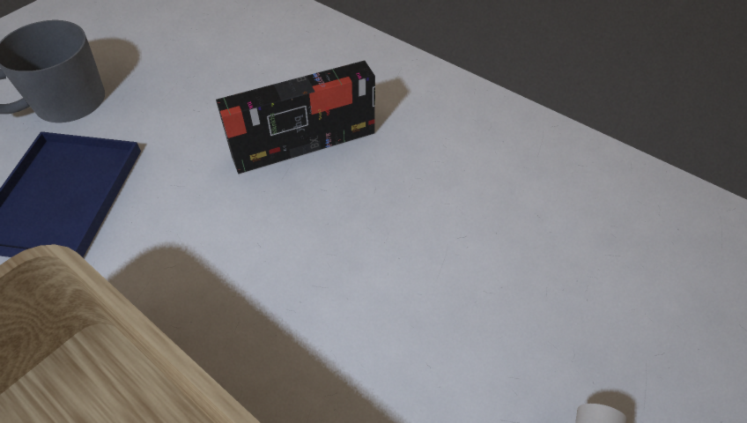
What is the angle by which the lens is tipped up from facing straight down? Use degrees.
38
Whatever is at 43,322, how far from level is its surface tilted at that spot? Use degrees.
90
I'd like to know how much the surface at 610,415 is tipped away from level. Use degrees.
6
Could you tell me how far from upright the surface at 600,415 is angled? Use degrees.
72
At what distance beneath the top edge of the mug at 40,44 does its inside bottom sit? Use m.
0.066
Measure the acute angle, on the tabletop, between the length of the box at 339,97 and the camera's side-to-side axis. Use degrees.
23
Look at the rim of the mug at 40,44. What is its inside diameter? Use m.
0.079
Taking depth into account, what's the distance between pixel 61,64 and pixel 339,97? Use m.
0.264
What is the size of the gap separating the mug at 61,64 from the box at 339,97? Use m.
0.161
